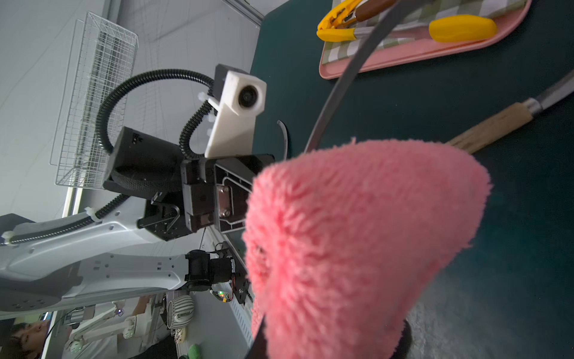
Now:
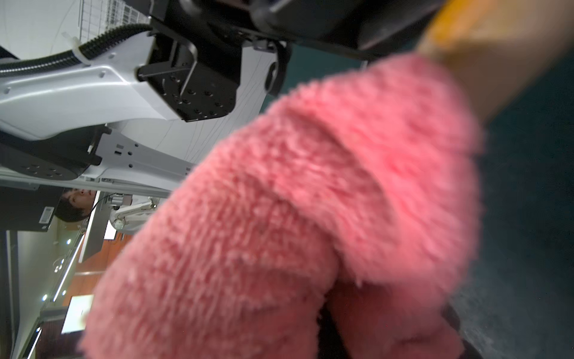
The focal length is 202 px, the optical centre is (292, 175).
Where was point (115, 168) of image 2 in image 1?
[94, 283]
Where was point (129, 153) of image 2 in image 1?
[106, 266]
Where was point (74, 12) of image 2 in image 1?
[46, 153]
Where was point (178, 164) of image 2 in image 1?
[150, 259]
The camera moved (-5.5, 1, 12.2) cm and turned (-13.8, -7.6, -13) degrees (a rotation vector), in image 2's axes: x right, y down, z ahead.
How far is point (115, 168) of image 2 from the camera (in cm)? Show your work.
Match in image 1: (94, 283)
Lens distortion: small, but non-square pixels can throw off triangulation
Depth ≈ 27.8 cm
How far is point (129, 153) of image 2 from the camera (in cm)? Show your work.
Match in image 1: (106, 266)
Lens distortion: small
With the camera's turn undone = (106, 266) rotated by (13.8, 7.6, 13) degrees = (150, 173)
Shift in x = 150 - 129 = 21 px
Pixels from centre = 150 - 292 = -142 px
Depth = (focal length · move right - pixels from centre · move ahead) / shift = (202 · (-5.5) - (-142) · 12.2) / 21 = (-1111 - (-1732.4)) / 21 = 621.4 / 21 = 29.6 cm
